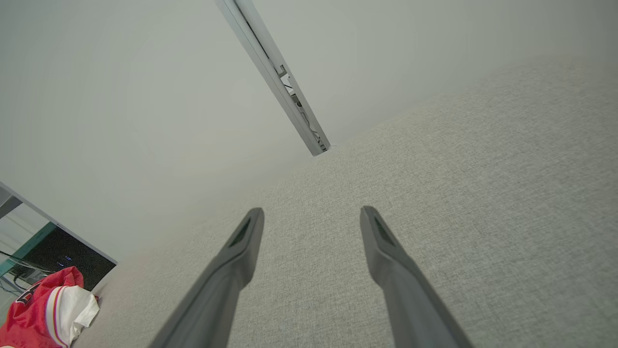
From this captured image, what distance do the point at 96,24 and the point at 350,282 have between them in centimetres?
65.3

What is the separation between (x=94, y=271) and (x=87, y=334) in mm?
1476

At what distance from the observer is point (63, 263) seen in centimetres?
129.2

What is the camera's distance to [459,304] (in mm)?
150

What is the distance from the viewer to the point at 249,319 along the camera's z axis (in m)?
0.22

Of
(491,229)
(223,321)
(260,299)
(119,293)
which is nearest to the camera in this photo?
(223,321)

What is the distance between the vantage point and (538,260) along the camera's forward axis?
14.6 cm

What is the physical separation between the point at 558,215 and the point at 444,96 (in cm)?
25.7

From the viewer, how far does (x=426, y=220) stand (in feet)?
0.68

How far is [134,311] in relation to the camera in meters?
0.33

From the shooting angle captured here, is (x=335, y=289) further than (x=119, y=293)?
No

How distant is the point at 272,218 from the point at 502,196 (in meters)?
0.25

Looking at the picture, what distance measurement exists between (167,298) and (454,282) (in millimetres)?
334

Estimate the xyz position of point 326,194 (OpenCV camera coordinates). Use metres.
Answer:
(0.025, 0.028, 0.307)

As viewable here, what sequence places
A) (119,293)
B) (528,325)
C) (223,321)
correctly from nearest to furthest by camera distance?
(223,321)
(528,325)
(119,293)

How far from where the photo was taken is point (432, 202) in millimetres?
217

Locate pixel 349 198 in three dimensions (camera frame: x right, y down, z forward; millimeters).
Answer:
(48, 30, 277)

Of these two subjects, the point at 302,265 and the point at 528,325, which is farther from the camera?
the point at 302,265

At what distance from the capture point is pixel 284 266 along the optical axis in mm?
245

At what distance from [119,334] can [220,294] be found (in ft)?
1.25

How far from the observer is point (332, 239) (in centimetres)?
24.1

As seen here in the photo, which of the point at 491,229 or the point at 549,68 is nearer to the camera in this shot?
the point at 491,229

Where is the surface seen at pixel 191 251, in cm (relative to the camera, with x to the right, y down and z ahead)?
(-18.2, 12.5, 37.7)
